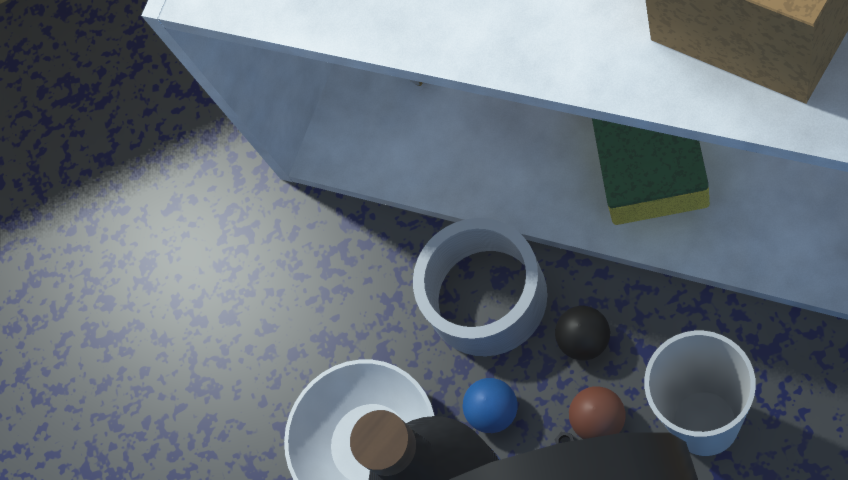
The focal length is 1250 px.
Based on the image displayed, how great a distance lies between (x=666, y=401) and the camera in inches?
33.49

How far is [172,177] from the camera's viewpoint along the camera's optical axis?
106.0cm

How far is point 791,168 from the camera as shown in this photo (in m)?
0.922

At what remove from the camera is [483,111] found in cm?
99.9

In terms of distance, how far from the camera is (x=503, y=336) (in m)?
0.903

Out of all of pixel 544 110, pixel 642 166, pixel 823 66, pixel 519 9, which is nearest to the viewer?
pixel 823 66

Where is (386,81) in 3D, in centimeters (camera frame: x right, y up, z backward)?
(-3.1, 13.1, -103.0)

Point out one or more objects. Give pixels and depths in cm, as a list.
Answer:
- cup (700, 389): 88.2 cm
- ball (596, 413): 86.3 cm

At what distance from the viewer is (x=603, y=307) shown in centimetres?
93.0

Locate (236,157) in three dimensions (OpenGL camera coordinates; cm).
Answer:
(-15.8, 7.0, -105.2)

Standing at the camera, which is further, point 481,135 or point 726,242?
point 481,135

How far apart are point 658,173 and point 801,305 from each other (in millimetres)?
138

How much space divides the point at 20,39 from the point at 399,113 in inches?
15.21

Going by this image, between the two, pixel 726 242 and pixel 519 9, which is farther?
pixel 726 242

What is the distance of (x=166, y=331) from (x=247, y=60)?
0.240m

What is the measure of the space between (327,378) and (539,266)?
179 millimetres

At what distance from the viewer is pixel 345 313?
0.978m

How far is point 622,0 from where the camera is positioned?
2.357 feet
